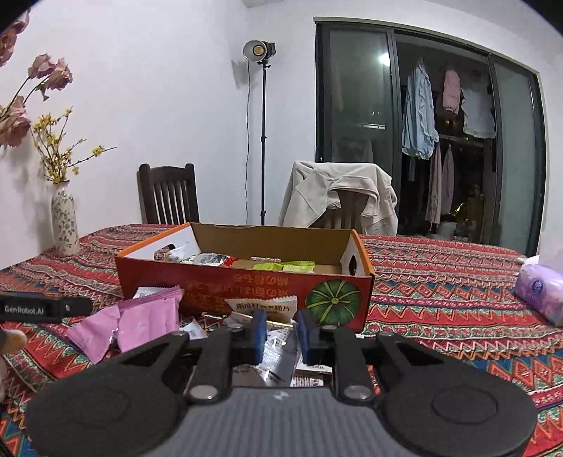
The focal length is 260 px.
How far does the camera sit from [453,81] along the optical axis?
1780 millimetres

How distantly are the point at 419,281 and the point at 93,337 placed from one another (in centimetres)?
48.2

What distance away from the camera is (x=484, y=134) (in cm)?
205.2

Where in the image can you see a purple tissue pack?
(540, 291)

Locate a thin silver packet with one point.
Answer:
(277, 358)

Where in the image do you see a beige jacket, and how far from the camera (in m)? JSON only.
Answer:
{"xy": [337, 193], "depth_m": 1.213}

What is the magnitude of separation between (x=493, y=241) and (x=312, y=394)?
272.0cm

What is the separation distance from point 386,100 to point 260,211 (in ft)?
4.551

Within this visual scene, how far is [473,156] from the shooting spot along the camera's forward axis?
278.1 cm

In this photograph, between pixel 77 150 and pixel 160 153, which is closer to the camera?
pixel 77 150

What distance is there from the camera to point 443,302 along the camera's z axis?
33.1cm

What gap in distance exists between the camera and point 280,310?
262 mm

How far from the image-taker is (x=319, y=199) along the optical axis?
1.216 meters

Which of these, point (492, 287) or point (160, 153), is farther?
point (160, 153)

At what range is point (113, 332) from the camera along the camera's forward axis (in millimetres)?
226

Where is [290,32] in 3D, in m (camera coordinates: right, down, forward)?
(0.065, -1.809, 1.566)

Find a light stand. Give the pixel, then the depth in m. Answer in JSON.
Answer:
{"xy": [262, 140], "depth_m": 1.780}

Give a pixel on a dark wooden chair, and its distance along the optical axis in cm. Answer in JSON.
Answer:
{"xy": [169, 193], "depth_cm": 108.8}

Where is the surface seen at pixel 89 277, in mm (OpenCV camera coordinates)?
(-358, 43, 391)

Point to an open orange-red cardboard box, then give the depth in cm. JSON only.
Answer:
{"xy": [210, 291], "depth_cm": 28.4}

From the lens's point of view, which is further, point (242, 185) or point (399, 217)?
point (399, 217)

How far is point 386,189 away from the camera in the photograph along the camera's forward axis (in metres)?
1.129

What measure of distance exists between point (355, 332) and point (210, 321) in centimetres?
16.5
